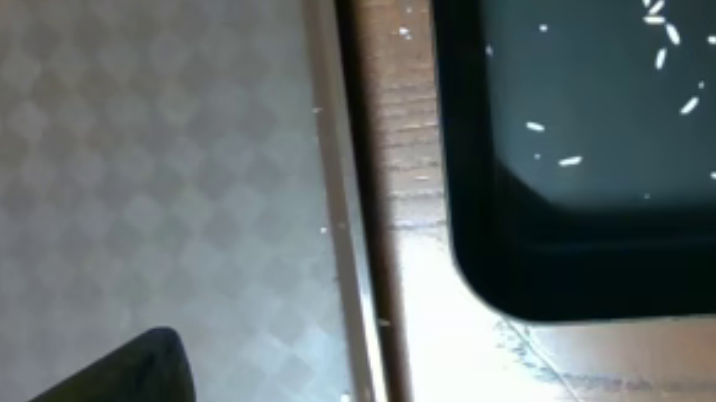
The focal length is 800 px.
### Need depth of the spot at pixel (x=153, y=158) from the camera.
Approx. 0.28m

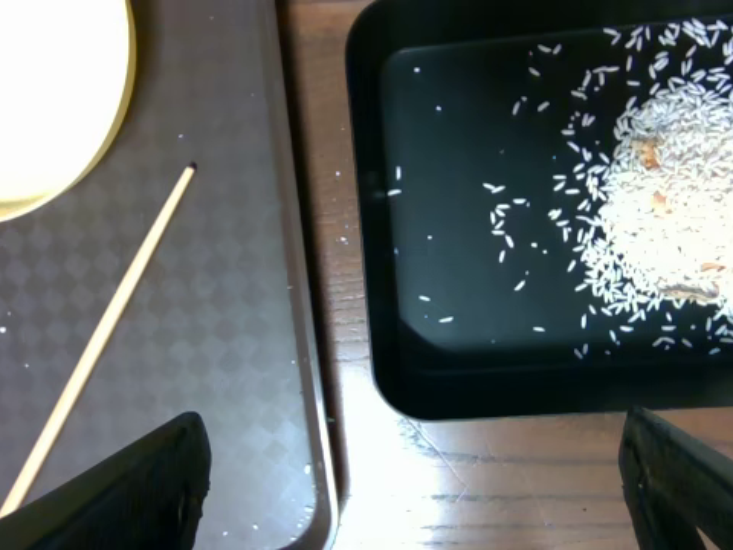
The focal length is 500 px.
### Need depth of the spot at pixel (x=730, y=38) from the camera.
Approx. 0.22m

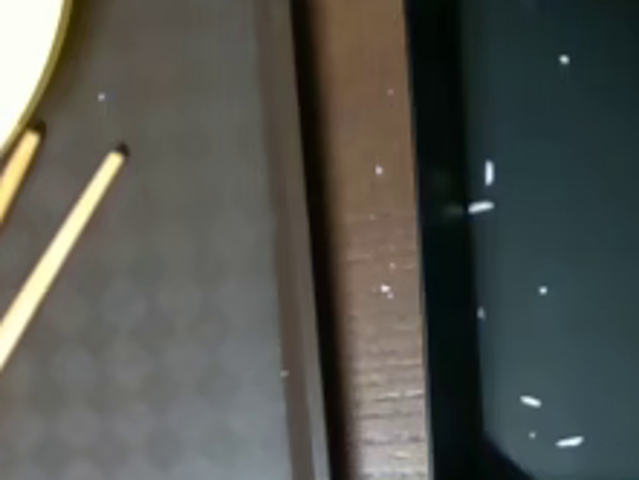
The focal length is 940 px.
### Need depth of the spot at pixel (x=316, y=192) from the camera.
Approx. 0.28m

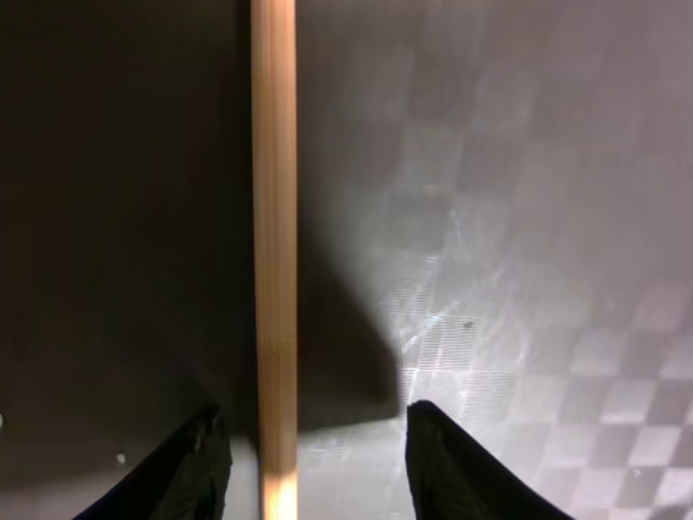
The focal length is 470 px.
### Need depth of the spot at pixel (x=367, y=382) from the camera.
Approx. 0.10m

